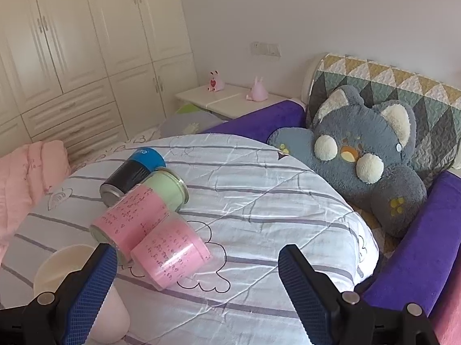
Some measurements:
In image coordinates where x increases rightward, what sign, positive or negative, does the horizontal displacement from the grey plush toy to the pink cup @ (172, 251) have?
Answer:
negative
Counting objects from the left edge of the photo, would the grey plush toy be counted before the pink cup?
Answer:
no
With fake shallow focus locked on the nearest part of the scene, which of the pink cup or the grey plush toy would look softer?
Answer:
the grey plush toy
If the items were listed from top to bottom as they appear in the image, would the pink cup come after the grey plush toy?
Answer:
yes
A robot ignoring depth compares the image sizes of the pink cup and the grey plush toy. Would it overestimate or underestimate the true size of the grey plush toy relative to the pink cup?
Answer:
underestimate
